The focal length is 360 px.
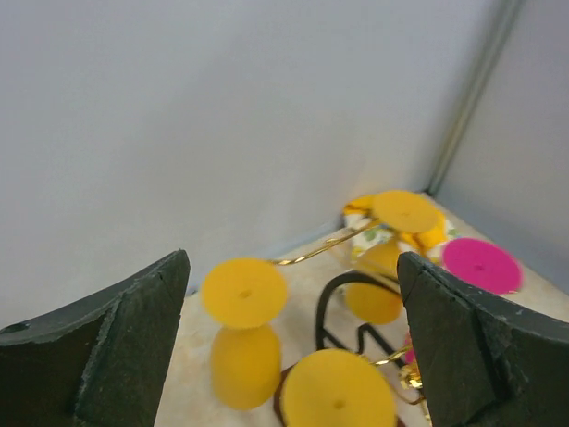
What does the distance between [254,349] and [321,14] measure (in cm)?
42.2

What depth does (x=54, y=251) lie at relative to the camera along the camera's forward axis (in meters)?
0.464

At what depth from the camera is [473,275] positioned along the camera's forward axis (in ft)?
1.096

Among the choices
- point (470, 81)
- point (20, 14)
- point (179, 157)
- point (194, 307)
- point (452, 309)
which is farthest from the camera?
point (470, 81)

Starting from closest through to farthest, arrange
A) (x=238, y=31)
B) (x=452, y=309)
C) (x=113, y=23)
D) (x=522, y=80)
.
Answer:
(x=452, y=309) → (x=113, y=23) → (x=238, y=31) → (x=522, y=80)

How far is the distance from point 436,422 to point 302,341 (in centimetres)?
47.4

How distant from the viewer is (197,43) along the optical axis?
0.408 metres

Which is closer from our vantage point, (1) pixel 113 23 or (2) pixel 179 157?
(1) pixel 113 23

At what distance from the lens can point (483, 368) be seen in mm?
82

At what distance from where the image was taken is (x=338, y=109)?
1.960 ft

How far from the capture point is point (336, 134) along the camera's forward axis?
24.90 inches

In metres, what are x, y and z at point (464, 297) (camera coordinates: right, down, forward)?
(0.048, 0.022, 0.094)

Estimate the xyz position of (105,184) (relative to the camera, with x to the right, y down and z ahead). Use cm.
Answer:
(-22.2, -3.6, 45.0)

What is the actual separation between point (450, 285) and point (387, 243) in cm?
34.9

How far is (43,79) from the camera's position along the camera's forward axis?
0.348 m

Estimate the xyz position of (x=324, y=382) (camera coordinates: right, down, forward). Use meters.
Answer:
(0.028, 0.118, 0.251)

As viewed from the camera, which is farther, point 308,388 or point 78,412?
point 308,388

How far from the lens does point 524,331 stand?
2.73 inches

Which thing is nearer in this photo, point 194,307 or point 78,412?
point 78,412

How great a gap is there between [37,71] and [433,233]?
0.603 metres

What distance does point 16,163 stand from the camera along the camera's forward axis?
0.379 metres

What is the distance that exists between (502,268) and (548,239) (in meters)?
0.520

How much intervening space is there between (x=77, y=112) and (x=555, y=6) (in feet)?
2.496
